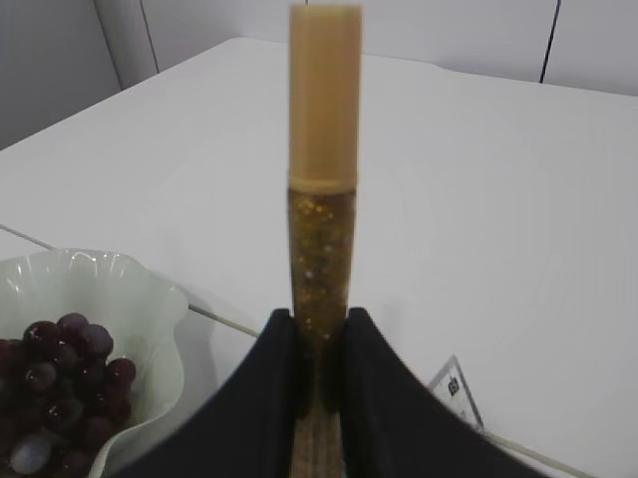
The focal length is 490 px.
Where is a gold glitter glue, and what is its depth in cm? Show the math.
Location: (324, 198)
Edge pixels: (289, 240), (353, 242)
Size in pixels = √((353 - 289)² + (242 - 240)²) = 64 px
Actual size ≈ 1.3 cm
Distance = focal length × actual size / size in pixels = 490 × 1.3 / 64 = 10.0 cm
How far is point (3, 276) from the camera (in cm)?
36.1
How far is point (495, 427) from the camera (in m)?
0.30
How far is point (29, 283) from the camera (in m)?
0.36
